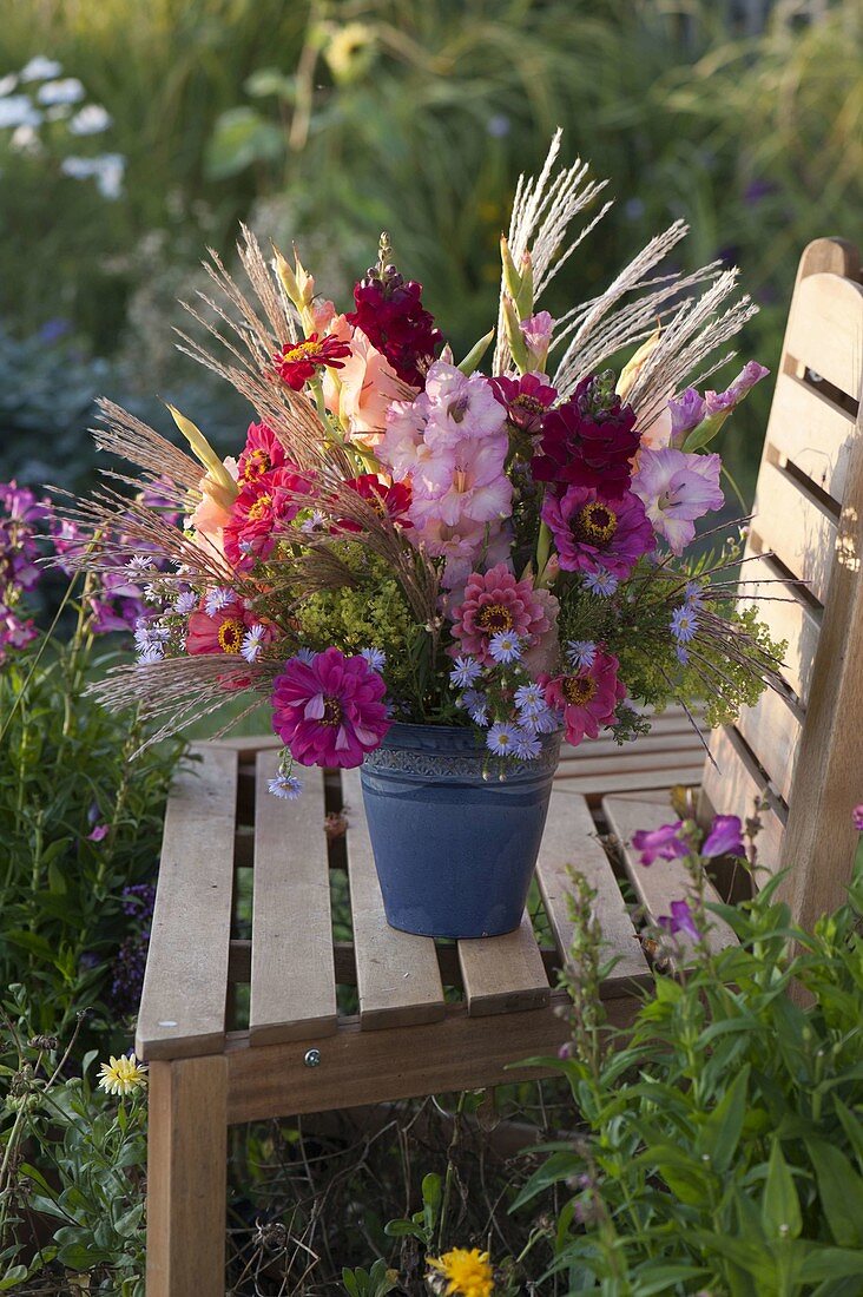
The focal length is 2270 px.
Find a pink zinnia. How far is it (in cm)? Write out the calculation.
Location: (330, 710)
Endpoints: (284, 670), (374, 749)
Span in the image = sqrt((374 - 284)^2 + (749 - 670)^2) = 120 px
Actual span ≈ 8.6 cm
Depth = focal length * actual span / span in the image = 2270 * 8.6 / 120 = 162.7 cm
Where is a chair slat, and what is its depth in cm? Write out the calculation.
Location: (192, 915)
Endpoints: (177, 1058), (210, 749)
Span in the image = sqrt((210 - 177)^2 + (1058 - 749)^2) = 311 px
Actual span ≈ 25.5 cm
Depth = focal length * actual span / span in the image = 2270 * 25.5 / 311 = 186.1 cm
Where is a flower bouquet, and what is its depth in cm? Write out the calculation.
Location: (446, 540)
Endpoints: (270, 787), (705, 268)
Span in the image = sqrt((705 - 270)^2 + (787 - 268)^2) = 677 px
Actual span ≈ 51.0 cm
Depth = focal length * actual span / span in the image = 2270 * 51.0 / 677 = 171.0 cm
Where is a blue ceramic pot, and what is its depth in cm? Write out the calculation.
Location: (453, 830)
Endpoints: (437, 726), (468, 936)
Span in the image = sqrt((468 - 437)^2 + (936 - 726)^2) = 212 px
Actual span ≈ 16.5 cm
Depth = focal length * actual span / span in the image = 2270 * 16.5 / 212 = 176.7 cm
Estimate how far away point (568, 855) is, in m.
2.04
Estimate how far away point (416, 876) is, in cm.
178.9
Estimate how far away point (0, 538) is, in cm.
217.3
